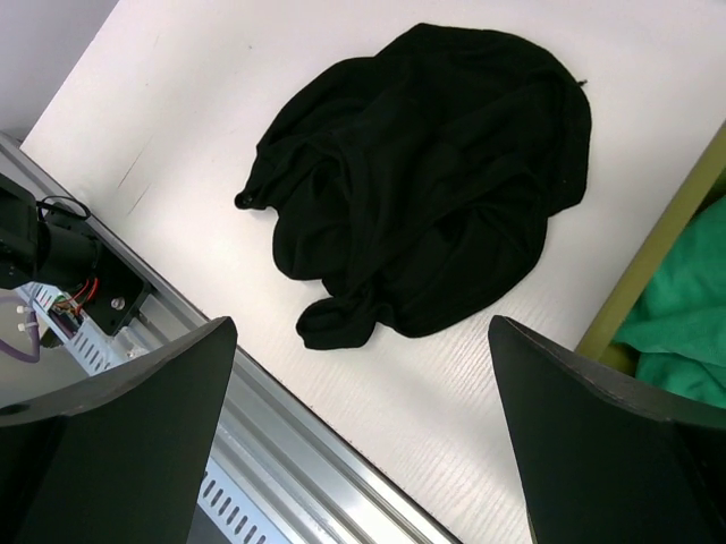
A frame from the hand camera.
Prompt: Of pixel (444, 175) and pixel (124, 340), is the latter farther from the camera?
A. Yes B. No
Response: A

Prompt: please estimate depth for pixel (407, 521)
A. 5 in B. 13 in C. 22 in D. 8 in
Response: B

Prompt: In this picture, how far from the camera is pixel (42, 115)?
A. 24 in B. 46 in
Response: A

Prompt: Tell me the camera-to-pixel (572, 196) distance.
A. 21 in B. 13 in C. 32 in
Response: B

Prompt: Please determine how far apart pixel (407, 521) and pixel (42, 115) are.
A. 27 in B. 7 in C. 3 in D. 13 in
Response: A

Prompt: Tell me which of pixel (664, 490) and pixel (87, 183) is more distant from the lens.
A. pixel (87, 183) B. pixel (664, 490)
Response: A

